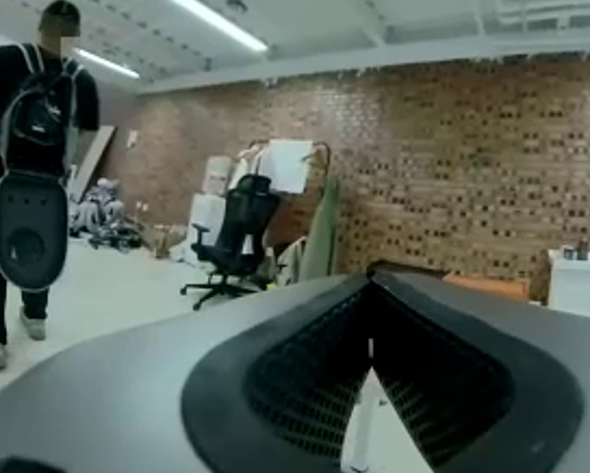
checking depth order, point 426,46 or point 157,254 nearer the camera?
point 426,46
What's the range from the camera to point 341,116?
3.21 metres
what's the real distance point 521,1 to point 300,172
2.40 metres
